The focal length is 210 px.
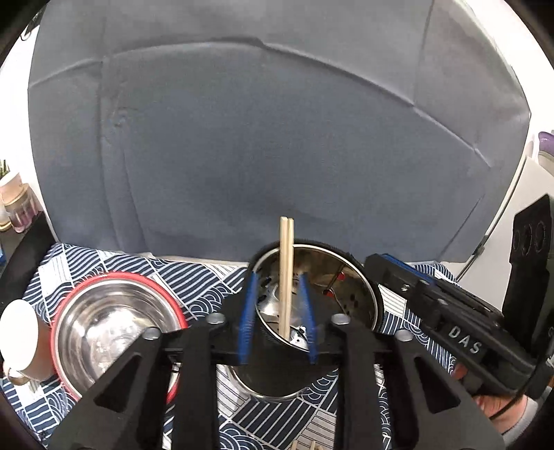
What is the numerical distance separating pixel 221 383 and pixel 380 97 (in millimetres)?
396

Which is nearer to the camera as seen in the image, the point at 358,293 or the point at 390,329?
the point at 358,293

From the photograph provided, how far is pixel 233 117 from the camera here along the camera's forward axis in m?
0.209

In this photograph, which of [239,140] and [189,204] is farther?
[189,204]

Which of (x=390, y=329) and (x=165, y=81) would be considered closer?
(x=165, y=81)

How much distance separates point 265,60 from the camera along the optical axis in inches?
6.82

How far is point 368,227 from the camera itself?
346 millimetres

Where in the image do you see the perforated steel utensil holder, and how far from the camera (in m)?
(349, 297), 0.177 m

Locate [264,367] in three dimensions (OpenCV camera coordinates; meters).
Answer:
(-0.009, 0.107, 0.136)

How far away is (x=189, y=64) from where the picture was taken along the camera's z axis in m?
0.161

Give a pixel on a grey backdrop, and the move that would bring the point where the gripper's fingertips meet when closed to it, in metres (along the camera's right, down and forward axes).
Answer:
[259, 138], offset (-0.019, -0.134, 0.099)

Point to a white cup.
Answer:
(19, 332)

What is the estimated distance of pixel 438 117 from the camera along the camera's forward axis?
0.227 meters

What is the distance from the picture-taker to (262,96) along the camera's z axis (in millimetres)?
198

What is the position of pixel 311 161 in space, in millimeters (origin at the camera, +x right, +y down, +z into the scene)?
(44, -80, 256)

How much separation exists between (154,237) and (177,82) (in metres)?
0.228

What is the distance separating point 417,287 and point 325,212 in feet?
0.694

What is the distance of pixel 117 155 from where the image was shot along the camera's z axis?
0.677 ft

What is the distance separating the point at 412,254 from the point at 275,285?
1.355 feet

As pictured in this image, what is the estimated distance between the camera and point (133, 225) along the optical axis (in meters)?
0.273
